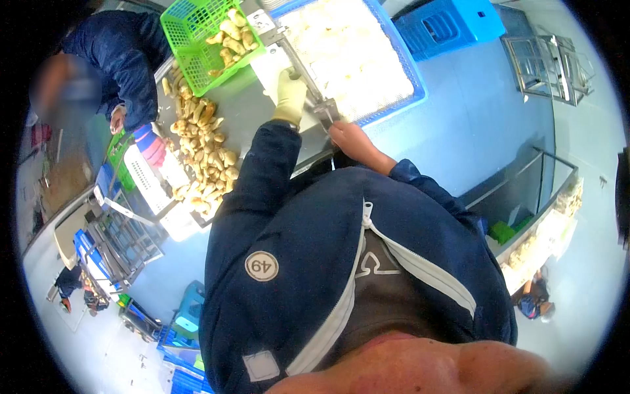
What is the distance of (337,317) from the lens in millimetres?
127

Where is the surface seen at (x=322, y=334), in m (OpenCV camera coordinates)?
(-0.003, 0.097, 0.120)

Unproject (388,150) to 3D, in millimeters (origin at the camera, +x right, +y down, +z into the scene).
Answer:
(439, -335, 1361)

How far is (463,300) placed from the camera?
118 millimetres

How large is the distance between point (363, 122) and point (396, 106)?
0.154 metres

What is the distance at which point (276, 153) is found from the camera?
1.117ft

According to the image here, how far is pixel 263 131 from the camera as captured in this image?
35.7cm

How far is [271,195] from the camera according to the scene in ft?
1.068

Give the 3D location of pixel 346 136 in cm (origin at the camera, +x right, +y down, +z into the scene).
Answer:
(4.2, -12.6, 40.1)

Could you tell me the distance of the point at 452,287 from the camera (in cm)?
12.2

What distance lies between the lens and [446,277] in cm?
12.6

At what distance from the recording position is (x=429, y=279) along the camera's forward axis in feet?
0.420

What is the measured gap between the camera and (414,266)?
5.45 inches
